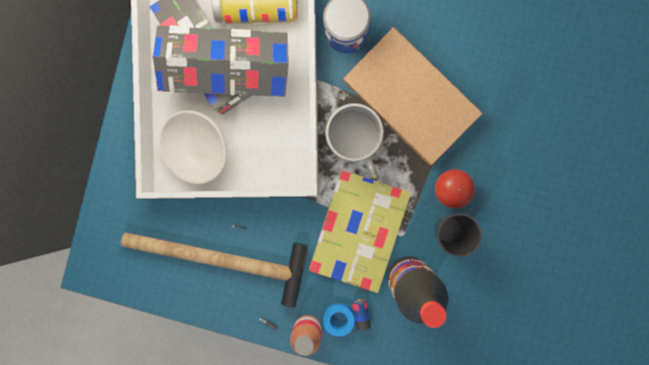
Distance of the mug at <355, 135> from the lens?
108.2 centimeters.
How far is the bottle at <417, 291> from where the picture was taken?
86.0 centimeters.
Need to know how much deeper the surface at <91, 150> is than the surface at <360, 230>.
37.4 centimeters.
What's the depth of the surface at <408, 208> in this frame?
108.4 centimeters.
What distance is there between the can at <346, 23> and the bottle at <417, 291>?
42.9 centimeters.
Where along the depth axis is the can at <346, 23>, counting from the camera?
97.5 centimeters.
